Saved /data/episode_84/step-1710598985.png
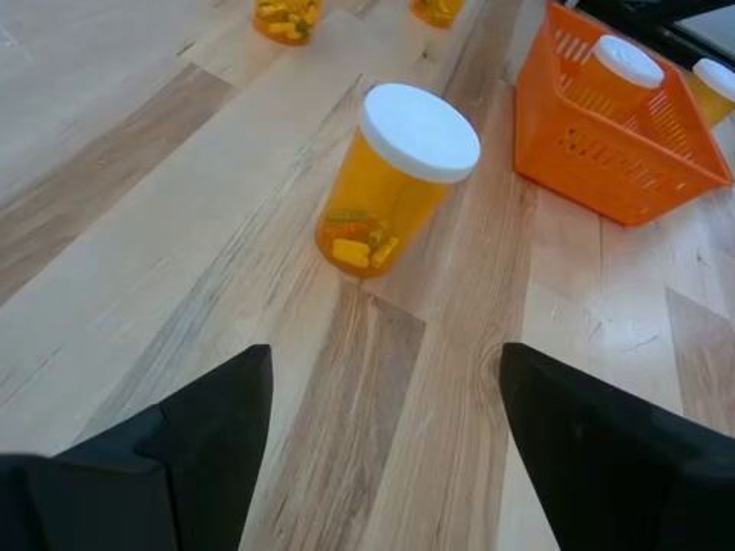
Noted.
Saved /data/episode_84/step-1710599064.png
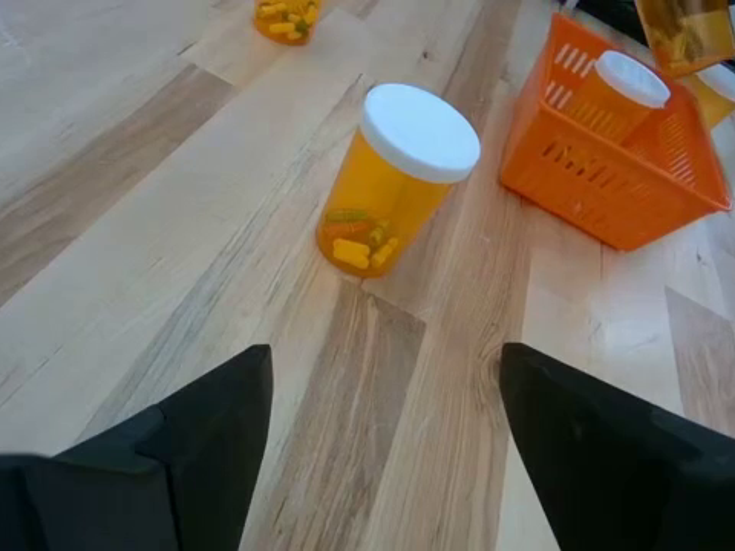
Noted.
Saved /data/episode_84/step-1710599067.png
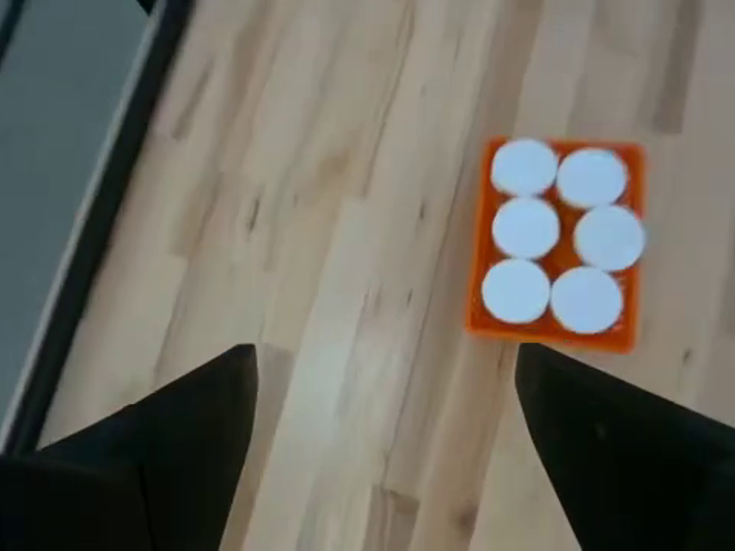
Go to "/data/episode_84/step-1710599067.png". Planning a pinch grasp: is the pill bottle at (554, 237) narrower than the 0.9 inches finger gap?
No.
